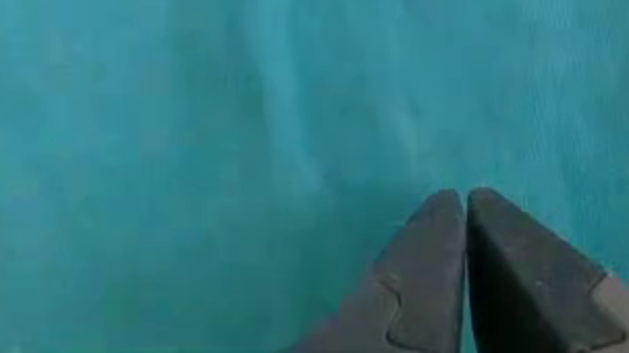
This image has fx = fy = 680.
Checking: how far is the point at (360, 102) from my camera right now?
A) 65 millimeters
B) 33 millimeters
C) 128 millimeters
C)
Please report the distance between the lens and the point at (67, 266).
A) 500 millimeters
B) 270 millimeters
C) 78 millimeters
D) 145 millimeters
D)
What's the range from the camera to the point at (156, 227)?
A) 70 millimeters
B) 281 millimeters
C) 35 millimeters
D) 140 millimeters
D)
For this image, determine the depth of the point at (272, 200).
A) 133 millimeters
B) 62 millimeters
A)
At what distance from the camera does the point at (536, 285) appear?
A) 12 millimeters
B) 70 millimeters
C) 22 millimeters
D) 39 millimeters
B)
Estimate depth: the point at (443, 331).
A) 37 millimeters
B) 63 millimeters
B)
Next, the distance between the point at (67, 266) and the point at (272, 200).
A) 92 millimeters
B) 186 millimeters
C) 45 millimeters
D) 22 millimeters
C)
